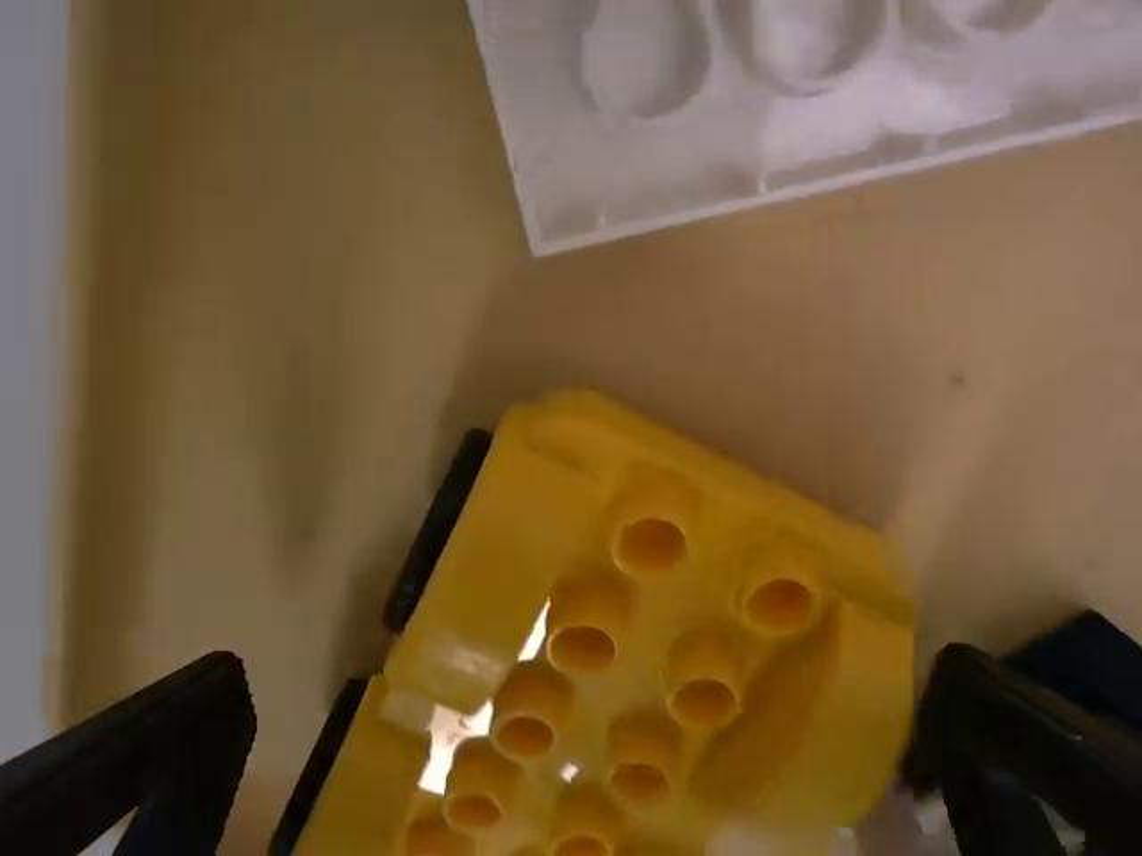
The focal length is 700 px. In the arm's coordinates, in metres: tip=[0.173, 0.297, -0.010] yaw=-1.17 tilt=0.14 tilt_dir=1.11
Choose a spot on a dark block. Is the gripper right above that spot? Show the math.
Dark block: at (1084, 669)
Where the gripper would land: (589, 687)
Gap right in the picture ≈ 0.072 m
Gap up in the picture ≈ -0.002 m
Picture right, in the arm's axes = (cos(yaw), sin(yaw)) = (cos(-1.17), sin(-1.17)) = (0.390, -0.921)
Picture up, in the arm's axes = (-sin(yaw), cos(yaw)) = (0.921, 0.390)
Move = gap right × picture right + gap up × picture up = 0.072 × (0.390, -0.921) + (-0.002) × (0.921, 0.390) = (0.026, -0.067) m
Goal = tip + move = (0.173, 0.297) + (0.026, -0.067) = (0.199, 0.230) m
Distance to move = √(0.026² + (-0.067)²) = 0.072 m
Lined up (within 0.02 m)? 0.072 ≥ 0.02, so no
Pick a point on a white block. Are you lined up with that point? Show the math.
White block: at (821, 91)
Where the gripper would land: (589, 687)
Gap right in the picture ≈ 0.022 m
Gap up in the picture ≈ 0.073 m
Picture right, in the arm's axes = (cos(yaw), sin(yaw)) = (cos(-1.17), sin(-1.17)) = (0.390, -0.921)
Picture up, in the arm's axes = (-sin(yaw), cos(yaw)) = (0.921, 0.390)
Move = gap right × picture right + gap up × picture up = 0.022 × (0.390, -0.921) + 0.073 × (0.921, 0.390) = (0.076, 0.008) m
Goal = tip + move = (0.173, 0.297) + (0.076, 0.008) = (0.249, 0.305) m
Distance to move = √(0.076² + 0.008²) = 0.076 m
Lined up (within 0.02 m)? 0.076 ≥ 0.02, so no
